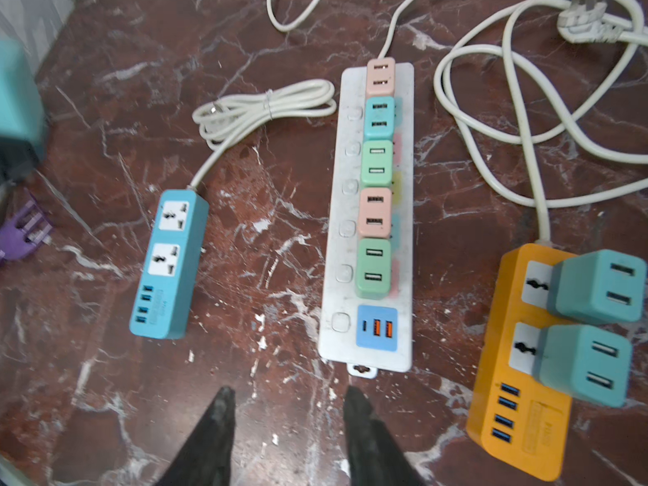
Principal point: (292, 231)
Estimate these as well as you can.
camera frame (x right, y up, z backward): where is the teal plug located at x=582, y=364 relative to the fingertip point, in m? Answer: 0.184, -0.021, -0.078
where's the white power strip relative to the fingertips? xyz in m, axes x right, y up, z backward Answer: 0.049, -0.041, -0.156
